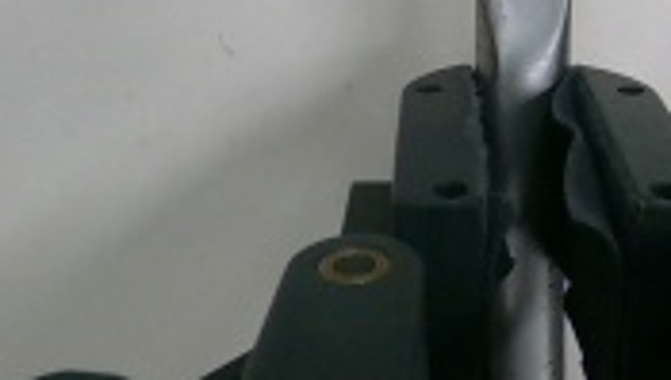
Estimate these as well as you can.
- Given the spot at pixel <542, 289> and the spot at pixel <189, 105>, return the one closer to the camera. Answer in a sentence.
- Of the two, the spot at pixel <542, 289> and the spot at pixel <189, 105>, the one nearest the camera is the spot at pixel <542, 289>.
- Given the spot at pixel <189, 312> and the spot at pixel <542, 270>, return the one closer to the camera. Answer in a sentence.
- Of the two, the spot at pixel <189, 312> and the spot at pixel <542, 270>, the one nearest the camera is the spot at pixel <542, 270>.
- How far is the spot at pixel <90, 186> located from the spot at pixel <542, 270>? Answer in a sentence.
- The distance of the spot at pixel <90, 186> from the spot at pixel <542, 270> is about 2.3 in.
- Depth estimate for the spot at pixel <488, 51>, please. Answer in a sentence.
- The camera sees the spot at pixel <488, 51> at a depth of 3.8 in.
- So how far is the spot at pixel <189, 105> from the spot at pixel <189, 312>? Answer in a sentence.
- The Euclidean distance from the spot at pixel <189, 105> to the spot at pixel <189, 312> measures 1.1 in.
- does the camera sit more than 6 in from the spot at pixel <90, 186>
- Nope.
